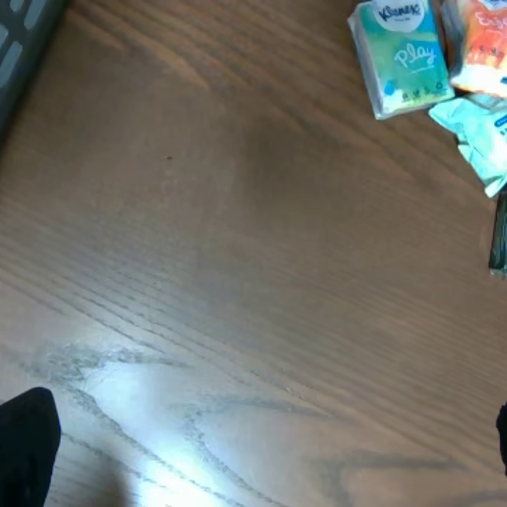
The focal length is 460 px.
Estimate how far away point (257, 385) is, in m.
0.327
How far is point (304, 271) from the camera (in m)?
0.328
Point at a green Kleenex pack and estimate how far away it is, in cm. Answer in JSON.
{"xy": [392, 23], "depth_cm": 29.9}
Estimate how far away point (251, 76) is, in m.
0.320
